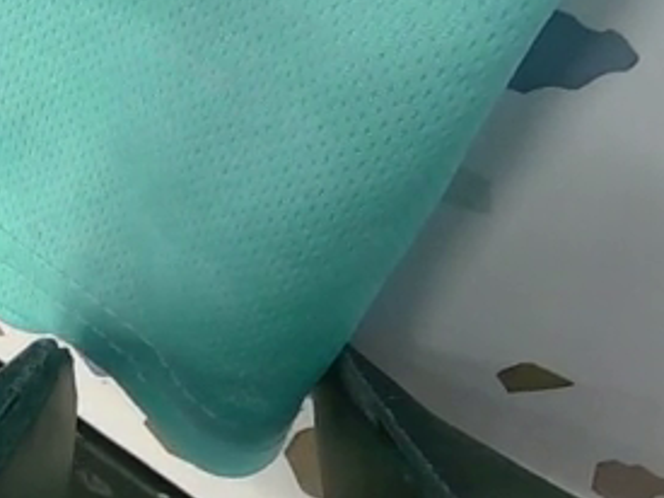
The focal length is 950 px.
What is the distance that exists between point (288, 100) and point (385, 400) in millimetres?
37

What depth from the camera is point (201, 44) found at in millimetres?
109

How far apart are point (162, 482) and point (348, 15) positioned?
0.126 metres

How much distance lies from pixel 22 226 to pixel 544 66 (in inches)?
3.03

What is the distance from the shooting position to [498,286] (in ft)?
0.426

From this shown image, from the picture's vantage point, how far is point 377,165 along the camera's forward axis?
0.361 ft

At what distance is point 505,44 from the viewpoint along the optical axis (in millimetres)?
100

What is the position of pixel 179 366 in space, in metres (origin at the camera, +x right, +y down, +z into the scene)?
(-0.023, 0.017, 0.140)

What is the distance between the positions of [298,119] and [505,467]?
0.143 feet

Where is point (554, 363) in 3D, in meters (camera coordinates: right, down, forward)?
(0.029, 0.015, 0.133)

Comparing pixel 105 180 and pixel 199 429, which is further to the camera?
pixel 199 429

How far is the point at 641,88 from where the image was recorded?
10.7cm

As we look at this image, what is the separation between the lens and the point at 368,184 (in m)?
0.112

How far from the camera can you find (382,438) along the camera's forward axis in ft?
0.338

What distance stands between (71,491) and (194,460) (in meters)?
0.070

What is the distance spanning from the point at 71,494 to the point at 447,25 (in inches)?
6.11

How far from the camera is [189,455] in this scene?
0.153 metres

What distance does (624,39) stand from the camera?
0.104 m

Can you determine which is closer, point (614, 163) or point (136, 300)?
point (614, 163)

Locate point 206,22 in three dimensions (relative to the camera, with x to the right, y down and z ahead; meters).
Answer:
(-0.014, -0.026, 0.107)
